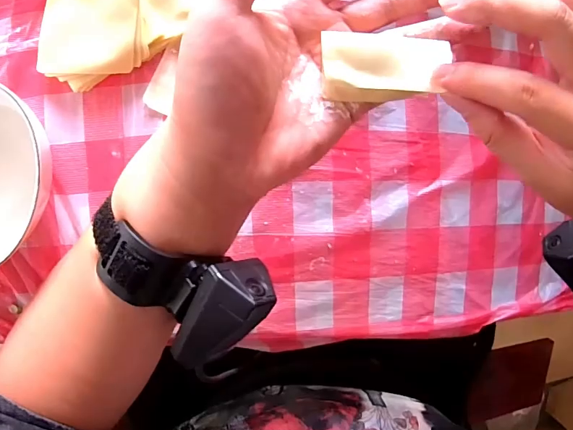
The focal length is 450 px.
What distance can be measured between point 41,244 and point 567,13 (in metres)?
0.35

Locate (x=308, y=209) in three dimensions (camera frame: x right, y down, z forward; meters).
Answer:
(0.016, -0.004, 0.325)

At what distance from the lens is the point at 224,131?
0.627 ft

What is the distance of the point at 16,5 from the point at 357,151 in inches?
11.24

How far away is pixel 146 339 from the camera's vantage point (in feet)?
0.80

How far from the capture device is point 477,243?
0.35m

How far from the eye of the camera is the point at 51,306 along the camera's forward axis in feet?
0.77

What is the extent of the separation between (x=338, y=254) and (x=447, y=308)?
11.2 centimetres

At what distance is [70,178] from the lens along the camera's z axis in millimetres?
291

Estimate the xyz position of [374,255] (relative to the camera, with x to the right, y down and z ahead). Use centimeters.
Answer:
(6.8, 3.0, 33.9)

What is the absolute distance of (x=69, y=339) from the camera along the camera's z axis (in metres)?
0.23

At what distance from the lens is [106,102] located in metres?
0.29

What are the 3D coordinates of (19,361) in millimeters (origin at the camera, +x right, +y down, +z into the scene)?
(-175, 92, 241)

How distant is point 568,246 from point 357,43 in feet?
0.63

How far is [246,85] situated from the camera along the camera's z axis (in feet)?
0.60

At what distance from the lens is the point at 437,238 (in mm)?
344
